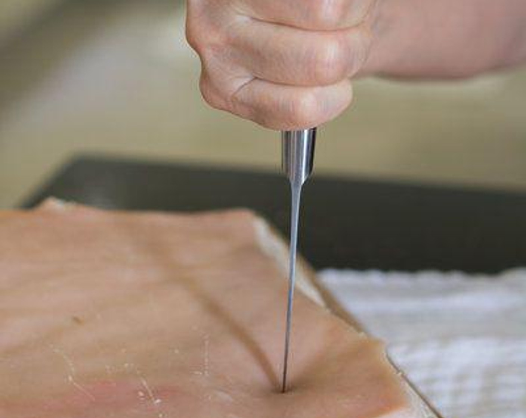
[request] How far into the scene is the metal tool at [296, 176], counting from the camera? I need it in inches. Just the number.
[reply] 22.2
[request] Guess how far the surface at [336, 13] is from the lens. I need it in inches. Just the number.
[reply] 20.7
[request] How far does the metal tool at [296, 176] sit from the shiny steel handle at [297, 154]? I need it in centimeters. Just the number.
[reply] 0.8
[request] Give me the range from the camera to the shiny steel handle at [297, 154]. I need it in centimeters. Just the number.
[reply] 56.1
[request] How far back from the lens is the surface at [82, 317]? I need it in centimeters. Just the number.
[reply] 64.2
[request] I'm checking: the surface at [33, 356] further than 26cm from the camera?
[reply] yes
